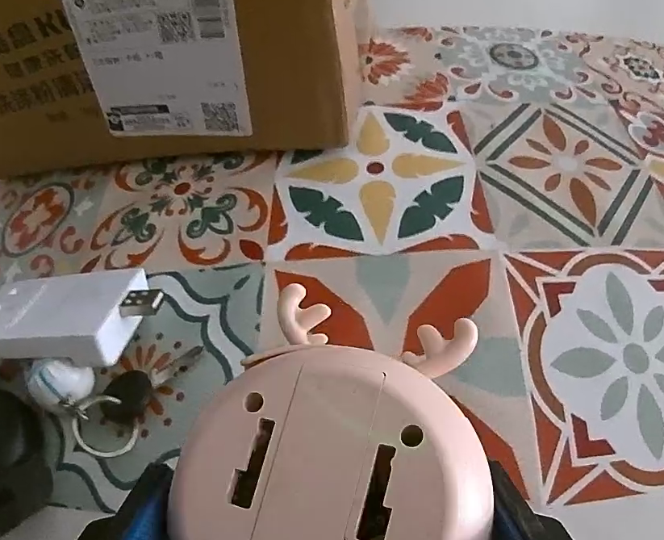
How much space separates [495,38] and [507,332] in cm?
21.8

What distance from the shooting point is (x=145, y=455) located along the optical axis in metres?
0.157

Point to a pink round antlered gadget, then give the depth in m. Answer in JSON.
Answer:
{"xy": [327, 504], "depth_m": 0.086}

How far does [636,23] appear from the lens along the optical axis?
0.306 metres

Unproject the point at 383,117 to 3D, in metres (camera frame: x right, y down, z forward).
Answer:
(0.026, -0.079, 0.246)

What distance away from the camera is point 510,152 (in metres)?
0.222

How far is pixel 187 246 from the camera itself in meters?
0.211

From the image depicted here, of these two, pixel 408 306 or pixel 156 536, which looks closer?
pixel 156 536

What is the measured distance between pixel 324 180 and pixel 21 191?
19.0cm

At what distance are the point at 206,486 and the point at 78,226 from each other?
0.612ft

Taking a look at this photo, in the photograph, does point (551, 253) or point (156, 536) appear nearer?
point (156, 536)

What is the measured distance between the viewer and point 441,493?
8.4 centimetres

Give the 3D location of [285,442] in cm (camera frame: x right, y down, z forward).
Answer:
(-0.9, 3.4, 9.3)

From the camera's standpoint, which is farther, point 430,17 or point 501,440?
point 430,17

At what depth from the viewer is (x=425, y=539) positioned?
80 millimetres

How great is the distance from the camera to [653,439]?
5.41 inches

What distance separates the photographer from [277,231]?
209mm

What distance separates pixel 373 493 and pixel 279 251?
12.9 cm
